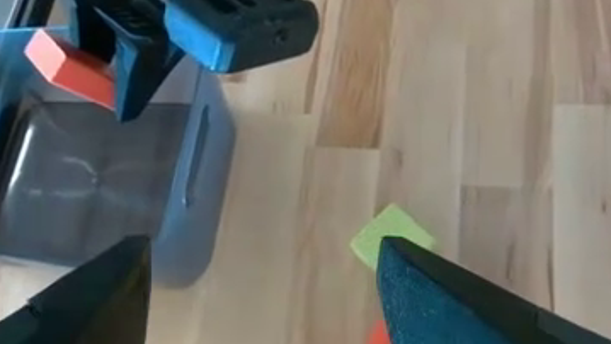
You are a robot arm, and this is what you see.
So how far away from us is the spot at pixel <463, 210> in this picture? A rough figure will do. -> I'd say 31 cm.
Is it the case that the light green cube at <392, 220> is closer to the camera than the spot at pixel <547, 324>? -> No.
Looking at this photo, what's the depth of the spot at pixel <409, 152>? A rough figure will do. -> Close to 33 cm.
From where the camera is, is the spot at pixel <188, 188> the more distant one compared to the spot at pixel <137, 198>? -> No.
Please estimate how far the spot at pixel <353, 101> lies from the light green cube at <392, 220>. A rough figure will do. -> Roughly 9 cm.
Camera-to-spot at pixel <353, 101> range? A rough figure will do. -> 34 cm, roughly.
